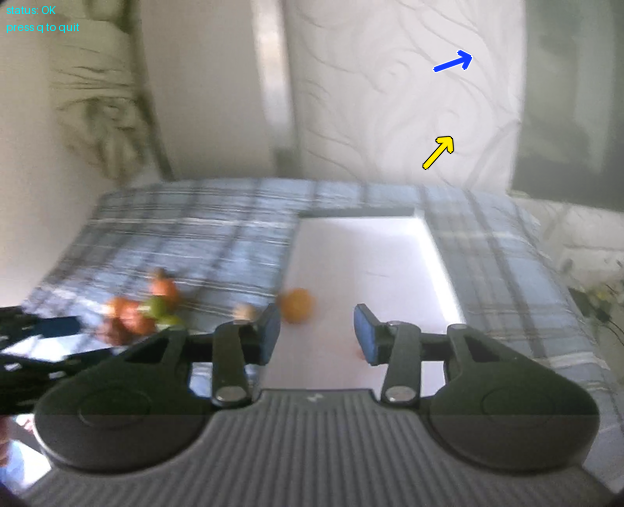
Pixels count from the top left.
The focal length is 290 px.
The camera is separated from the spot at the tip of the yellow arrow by 55.5 centimetres.
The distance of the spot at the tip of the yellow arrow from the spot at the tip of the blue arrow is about 19.1 centimetres.
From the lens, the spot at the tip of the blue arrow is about 44.0 centimetres away.
